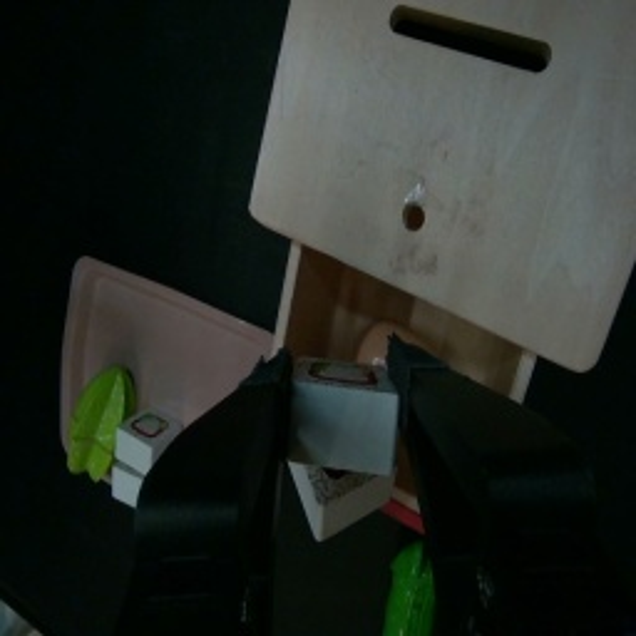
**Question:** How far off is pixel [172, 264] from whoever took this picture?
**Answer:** It's 33.1 centimetres away.

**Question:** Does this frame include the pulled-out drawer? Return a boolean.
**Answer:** True

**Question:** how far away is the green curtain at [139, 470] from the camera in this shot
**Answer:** This photo doesn't show any green curtain.

